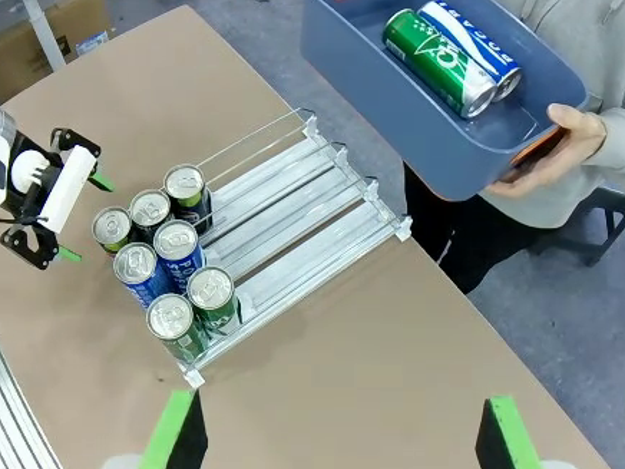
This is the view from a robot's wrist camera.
What's the depth to the green can @ (442, 56)? I need it in mm.
509 millimeters
The surface at (78, 177) closer than 940 millimeters to the lens? Yes or no?
yes
Camera distance of the surface at (390, 393)? I need it in mm.
652 millimeters
Given 480 millimeters, is the surface at (291, 136) nearer the camera than that? Yes or no?
no
What's the camera's distance to the surface at (175, 321)? I need it in mm.
540 millimeters
What depth would a depth sensor at the camera report for the surface at (56, 99)? I need it in mm.
854 millimeters
